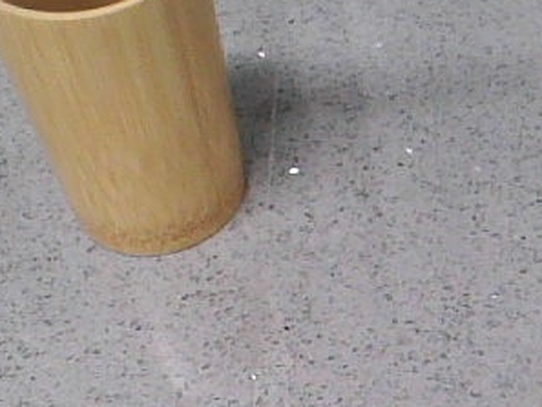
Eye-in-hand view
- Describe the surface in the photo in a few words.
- A grey speckled countertop
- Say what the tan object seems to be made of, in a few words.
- Bamboo or light wood
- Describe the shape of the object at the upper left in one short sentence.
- It is a round, upright cylinder with an open top.
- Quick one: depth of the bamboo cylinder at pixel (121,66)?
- approximately 30.0 centimeters
